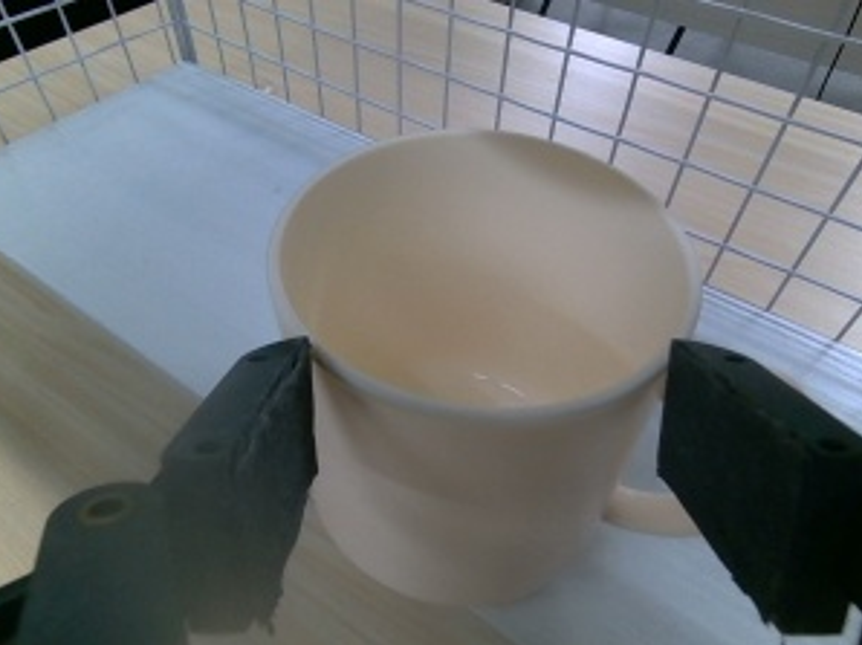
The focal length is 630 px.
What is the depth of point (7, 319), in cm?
25.0
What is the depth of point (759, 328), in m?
0.232
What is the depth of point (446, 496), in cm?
10.5
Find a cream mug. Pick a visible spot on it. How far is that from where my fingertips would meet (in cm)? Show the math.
Where the fingertips would meet: at (482, 383), depth ≈ 11.2 cm
Cream mug: at (481, 270), depth ≈ 18.4 cm
Ahead = object depth − fingertip depth = 18.4 − 11.2 = 7.2 cm
Right of the fingertips ≈ 0.5 cm
Down from the fingertips ≈ -2.9 cm
Distance = √(ahead² + right² + down²) = √(7.2² + 0.5² + (-2.9)²) = 7.8 cm
